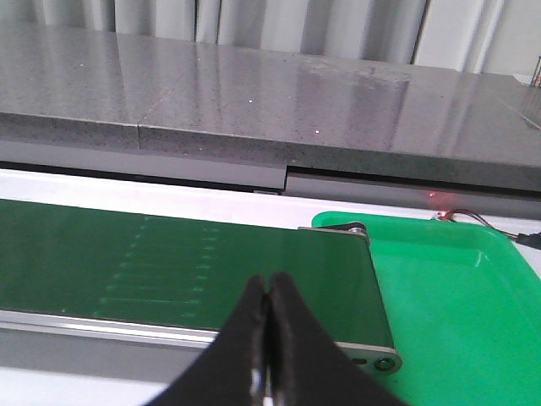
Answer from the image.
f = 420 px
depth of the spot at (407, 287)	50 cm.
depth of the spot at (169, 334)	33 cm.
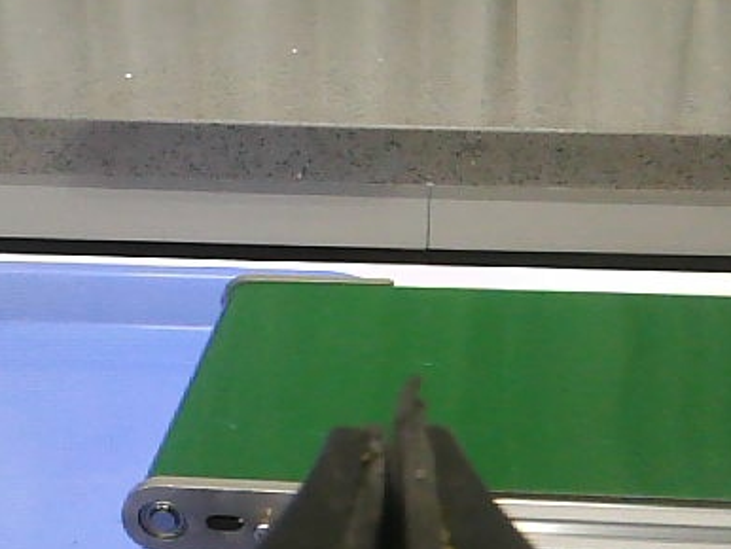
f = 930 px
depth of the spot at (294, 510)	9 cm.
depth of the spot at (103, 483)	41 cm.
